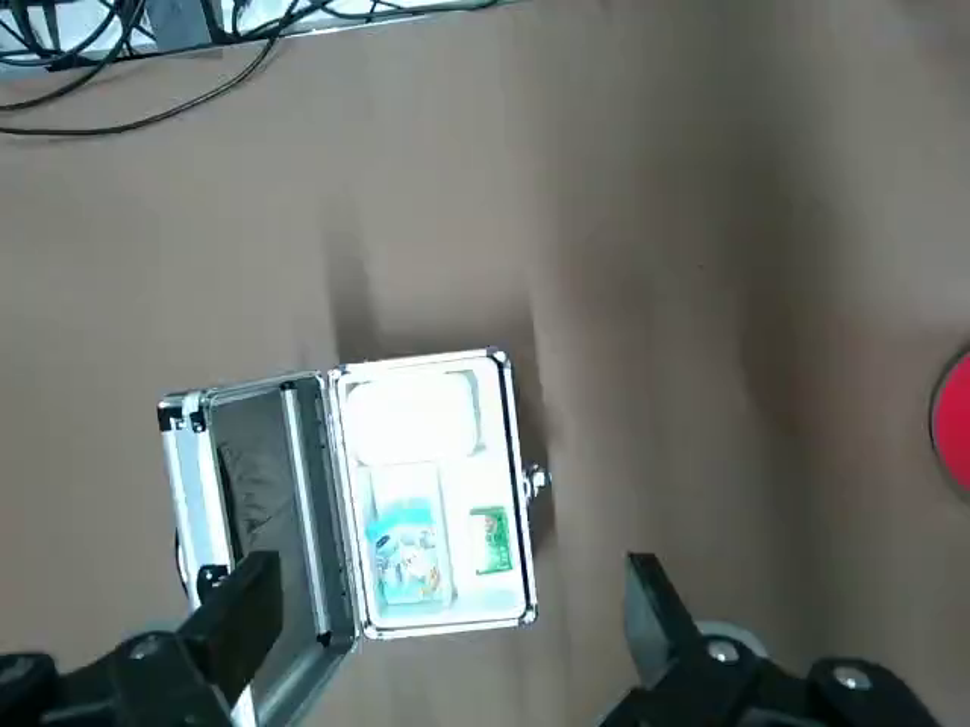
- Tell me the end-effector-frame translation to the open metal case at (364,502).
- Left 0.113 meters, down 0.120 meters and forward 0.377 meters.
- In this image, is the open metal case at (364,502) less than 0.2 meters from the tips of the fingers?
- No.
